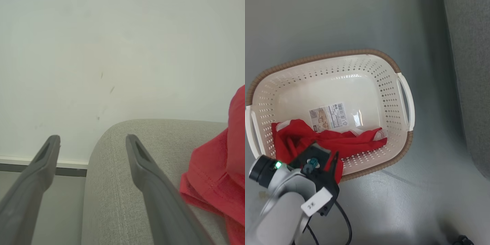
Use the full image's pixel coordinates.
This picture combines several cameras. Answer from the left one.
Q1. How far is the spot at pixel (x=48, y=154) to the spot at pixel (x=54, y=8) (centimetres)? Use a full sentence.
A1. Measured in 3D, the distance from the spot at pixel (x=48, y=154) to the spot at pixel (x=54, y=8) is 40.2 centimeters.

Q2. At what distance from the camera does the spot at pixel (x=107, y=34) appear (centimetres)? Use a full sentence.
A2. Seen from the camera, the spot at pixel (x=107, y=34) lies at a depth of 39.8 centimeters.

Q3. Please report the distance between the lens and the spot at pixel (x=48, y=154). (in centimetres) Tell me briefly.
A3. The depth of the spot at pixel (x=48, y=154) is 8.5 centimeters.

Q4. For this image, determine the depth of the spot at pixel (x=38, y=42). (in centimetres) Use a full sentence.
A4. Measured from the camera, the spot at pixel (x=38, y=42) is 38.6 centimeters away.

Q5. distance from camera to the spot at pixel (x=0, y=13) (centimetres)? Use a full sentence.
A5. In this image, the depth of the spot at pixel (x=0, y=13) is roughly 35.1 centimeters.

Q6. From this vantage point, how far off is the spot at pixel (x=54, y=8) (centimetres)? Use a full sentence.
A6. The range from the camera to the spot at pixel (x=54, y=8) is 36.3 centimeters.

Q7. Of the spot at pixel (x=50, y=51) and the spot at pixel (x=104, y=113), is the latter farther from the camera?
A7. yep

